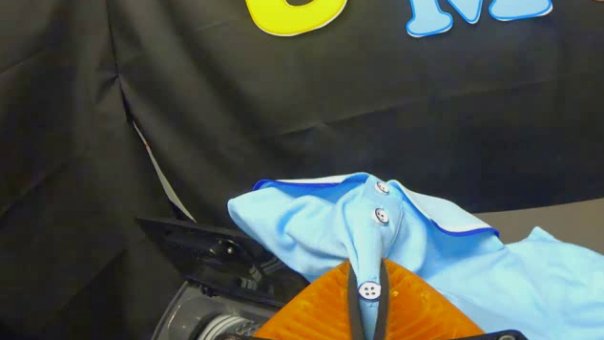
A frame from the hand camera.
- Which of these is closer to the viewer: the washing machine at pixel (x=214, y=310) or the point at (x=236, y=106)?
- The washing machine at pixel (x=214, y=310).
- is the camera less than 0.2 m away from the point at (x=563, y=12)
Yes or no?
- No
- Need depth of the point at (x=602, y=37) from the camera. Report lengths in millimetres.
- Depth: 394 mm.
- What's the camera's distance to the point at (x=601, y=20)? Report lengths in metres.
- The point at (x=601, y=20) sits about 0.372 m away.
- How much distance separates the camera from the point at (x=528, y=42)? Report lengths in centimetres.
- Close to 50.7 cm.
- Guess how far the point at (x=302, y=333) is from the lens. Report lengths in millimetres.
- I'd estimate 90 mm.
